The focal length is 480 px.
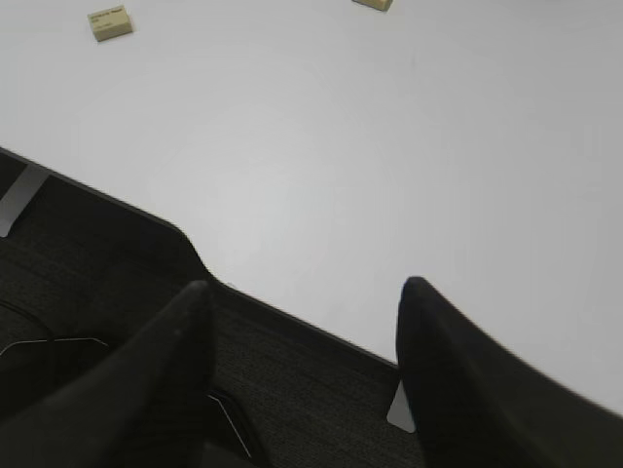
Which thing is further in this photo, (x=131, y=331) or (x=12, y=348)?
(x=131, y=331)

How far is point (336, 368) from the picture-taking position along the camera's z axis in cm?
97.6

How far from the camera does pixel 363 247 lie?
340 millimetres

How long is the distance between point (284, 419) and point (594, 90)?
2.603ft

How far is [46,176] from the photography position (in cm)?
109.6

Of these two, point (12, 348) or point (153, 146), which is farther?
point (12, 348)

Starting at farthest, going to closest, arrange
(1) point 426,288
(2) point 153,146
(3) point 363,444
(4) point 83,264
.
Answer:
(4) point 83,264, (3) point 363,444, (2) point 153,146, (1) point 426,288

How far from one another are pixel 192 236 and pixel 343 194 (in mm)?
114

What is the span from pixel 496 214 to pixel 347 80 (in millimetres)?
160

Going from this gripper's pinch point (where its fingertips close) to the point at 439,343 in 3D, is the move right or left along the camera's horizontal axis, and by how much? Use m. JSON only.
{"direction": "right", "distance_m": 0.025}

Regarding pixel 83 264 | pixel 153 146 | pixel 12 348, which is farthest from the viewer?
pixel 83 264

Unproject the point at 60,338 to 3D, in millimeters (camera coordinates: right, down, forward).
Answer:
(-458, 223, 874)

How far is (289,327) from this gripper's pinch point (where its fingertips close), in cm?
90.6

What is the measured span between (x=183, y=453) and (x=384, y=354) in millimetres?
234

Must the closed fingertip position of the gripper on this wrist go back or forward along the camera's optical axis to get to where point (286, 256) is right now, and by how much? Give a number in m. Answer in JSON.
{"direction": "forward", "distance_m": 0.216}

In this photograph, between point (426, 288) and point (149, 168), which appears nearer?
point (426, 288)

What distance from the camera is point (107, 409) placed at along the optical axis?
0.068m

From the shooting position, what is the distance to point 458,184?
0.360m

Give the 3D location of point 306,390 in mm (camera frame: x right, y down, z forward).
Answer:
(-15, 350, 959)

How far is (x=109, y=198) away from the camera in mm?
361

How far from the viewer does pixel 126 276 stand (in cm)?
102.4

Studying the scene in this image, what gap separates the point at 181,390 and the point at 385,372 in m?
0.943

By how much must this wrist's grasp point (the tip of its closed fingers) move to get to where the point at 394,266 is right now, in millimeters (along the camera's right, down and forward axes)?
(58, 10, 214)

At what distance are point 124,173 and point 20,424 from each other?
0.321m

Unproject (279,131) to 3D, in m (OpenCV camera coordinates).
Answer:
(-0.027, -0.067, 0.377)

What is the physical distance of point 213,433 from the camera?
85.9 centimetres

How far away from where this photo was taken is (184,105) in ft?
1.262
